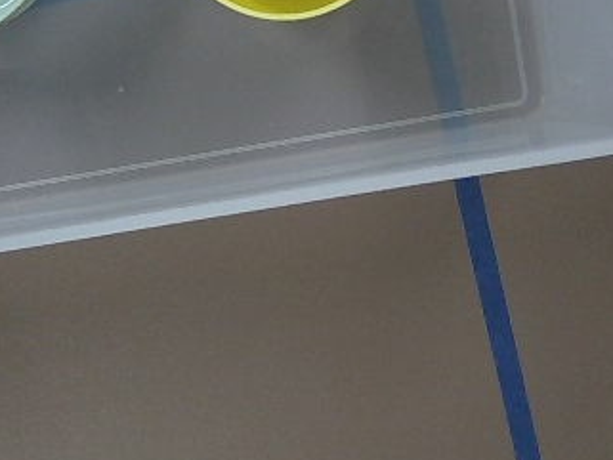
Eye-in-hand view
Find the distance between the frosted-white box near (585, 121) and the camera. No need to be exact.
roughly 30 cm
how far away is point (151, 163) from the camera in this shot
No need to be exact.
roughly 36 cm
How far is point (342, 201) from me, looking through this camera? No need to be exact.
roughly 36 cm
Find the distance between point (428, 157) and the camera. No need to be exact.
roughly 29 cm
Please report the distance between the lens and point (562, 63). No need to be exact.
roughly 33 cm
